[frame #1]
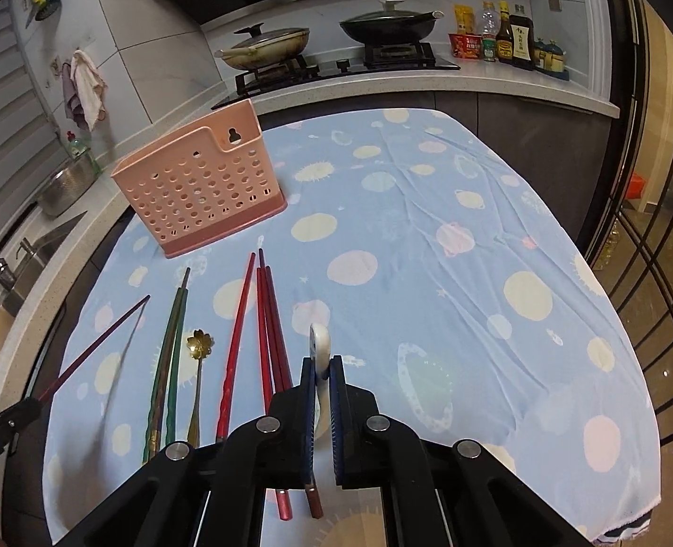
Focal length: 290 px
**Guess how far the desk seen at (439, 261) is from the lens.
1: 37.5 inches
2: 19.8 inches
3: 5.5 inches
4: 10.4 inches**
4

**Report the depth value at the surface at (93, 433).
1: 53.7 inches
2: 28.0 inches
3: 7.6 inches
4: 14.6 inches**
3

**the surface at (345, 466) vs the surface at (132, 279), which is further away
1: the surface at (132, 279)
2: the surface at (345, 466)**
1

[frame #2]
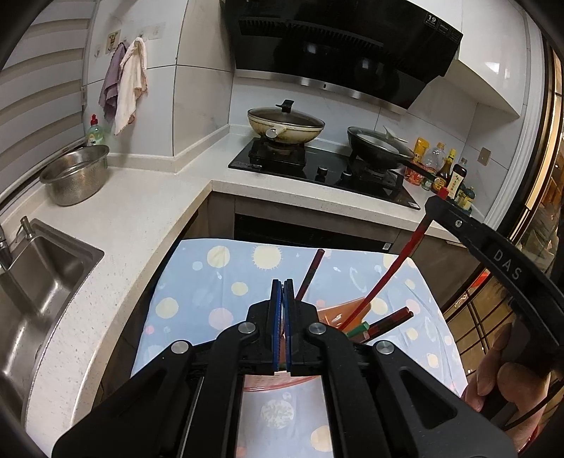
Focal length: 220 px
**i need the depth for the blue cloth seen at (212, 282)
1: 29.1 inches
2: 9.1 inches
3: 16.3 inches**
3

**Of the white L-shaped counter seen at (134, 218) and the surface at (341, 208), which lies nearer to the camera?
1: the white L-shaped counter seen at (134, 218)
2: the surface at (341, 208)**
1

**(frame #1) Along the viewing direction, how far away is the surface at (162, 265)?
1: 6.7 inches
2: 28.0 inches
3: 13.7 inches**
3

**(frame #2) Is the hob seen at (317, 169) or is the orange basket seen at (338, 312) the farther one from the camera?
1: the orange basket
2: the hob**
2

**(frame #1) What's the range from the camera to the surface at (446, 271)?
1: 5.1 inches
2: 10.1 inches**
2

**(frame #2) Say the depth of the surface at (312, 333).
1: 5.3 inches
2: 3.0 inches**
2

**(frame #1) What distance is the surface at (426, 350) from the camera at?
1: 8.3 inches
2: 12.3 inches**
1

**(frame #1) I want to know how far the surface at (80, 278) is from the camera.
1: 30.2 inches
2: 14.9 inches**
2

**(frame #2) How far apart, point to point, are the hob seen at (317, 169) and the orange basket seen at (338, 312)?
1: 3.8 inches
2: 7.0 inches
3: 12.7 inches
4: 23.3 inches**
4

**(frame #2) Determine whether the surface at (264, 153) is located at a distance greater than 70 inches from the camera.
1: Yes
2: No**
2

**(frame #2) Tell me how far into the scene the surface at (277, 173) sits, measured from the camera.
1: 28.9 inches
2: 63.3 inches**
1

